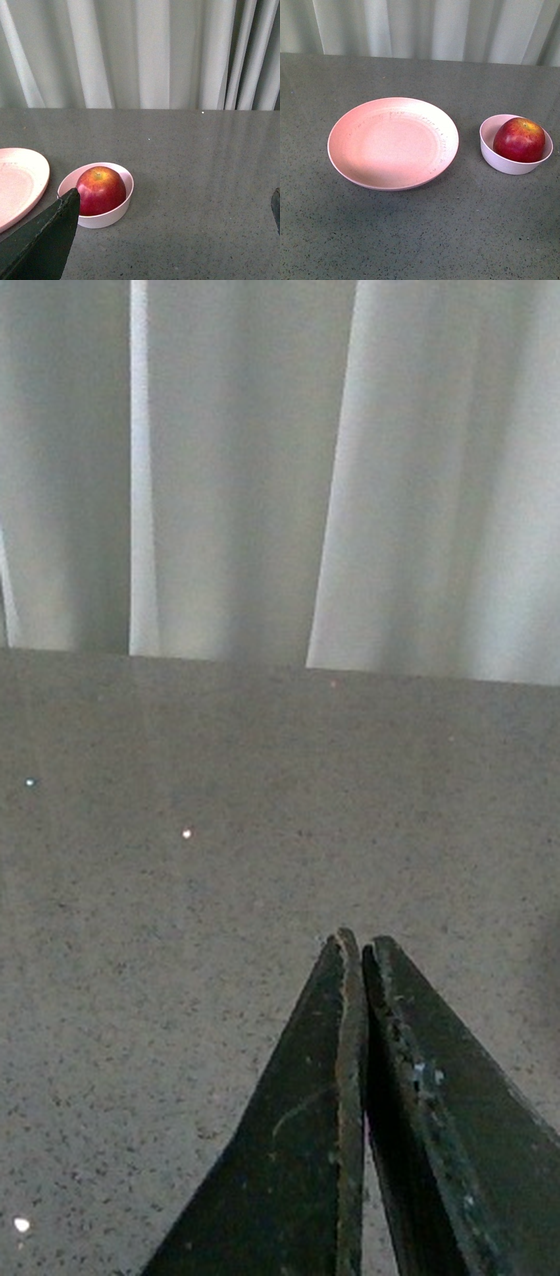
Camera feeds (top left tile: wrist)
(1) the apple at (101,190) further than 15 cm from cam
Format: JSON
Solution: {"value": true}
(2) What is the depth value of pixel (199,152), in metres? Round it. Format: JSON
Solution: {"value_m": 0.52}
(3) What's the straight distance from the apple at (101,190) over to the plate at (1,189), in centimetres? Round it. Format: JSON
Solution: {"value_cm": 22}
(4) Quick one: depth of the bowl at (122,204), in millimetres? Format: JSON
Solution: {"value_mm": 350}
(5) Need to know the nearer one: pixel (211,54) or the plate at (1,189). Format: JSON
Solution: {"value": "plate at (1,189)"}
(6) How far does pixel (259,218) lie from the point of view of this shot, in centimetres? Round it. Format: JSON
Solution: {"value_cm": 36}
